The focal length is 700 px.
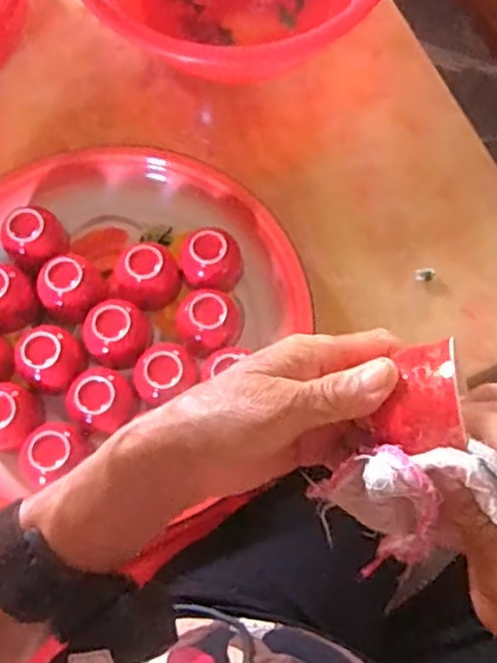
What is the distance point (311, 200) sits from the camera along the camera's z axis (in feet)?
2.23

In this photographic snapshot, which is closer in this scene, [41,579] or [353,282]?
[41,579]

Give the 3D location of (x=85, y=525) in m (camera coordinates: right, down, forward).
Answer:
(-0.074, 0.089, 0.324)

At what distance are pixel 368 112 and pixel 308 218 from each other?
13.2 cm

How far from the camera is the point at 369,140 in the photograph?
0.69m

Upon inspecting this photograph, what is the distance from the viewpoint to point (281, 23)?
2.351 feet

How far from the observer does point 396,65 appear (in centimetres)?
71.0

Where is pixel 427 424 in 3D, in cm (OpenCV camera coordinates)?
(7.3, 3.8, 28.0)

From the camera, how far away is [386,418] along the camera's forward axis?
288mm

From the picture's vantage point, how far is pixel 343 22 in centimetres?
63.1

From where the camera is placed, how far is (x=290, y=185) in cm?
68.5

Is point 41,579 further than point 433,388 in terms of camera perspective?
Yes

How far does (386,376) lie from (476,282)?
1.261ft

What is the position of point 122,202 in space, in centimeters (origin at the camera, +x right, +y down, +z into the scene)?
(-11.4, -11.8, 65.2)

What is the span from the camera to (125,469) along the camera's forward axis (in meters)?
0.32

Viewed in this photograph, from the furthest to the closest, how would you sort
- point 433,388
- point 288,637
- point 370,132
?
point 370,132
point 288,637
point 433,388

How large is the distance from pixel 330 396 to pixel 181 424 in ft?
0.22

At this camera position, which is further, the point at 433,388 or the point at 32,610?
the point at 32,610

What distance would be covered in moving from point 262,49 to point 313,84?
0.301 ft

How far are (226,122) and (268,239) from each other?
0.15 metres

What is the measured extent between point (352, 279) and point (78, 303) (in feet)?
0.79

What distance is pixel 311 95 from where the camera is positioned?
2.341 ft

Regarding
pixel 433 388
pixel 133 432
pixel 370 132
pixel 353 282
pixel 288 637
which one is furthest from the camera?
pixel 370 132
